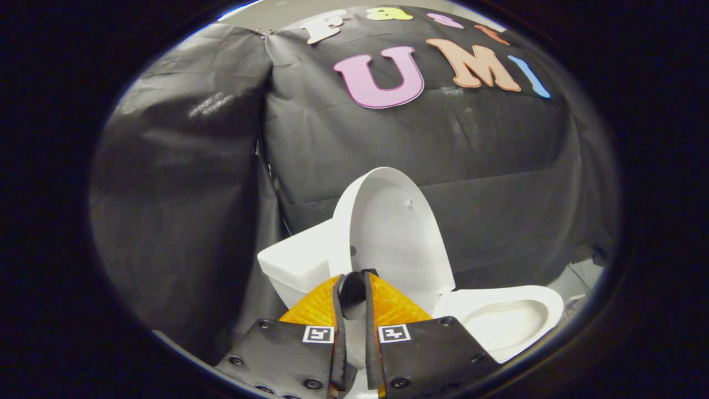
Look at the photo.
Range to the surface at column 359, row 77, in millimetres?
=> Looks like 470 millimetres.
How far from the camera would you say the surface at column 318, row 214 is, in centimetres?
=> Looks like 64.4 centimetres.
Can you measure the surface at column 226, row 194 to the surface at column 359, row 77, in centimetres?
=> Roughly 60.0 centimetres in a straight line.
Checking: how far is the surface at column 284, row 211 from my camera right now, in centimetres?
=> The camera is 66.9 centimetres from the surface at column 284, row 211.
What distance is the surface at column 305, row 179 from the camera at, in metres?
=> Close to 0.617 metres.
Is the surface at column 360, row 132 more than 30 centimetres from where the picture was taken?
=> yes
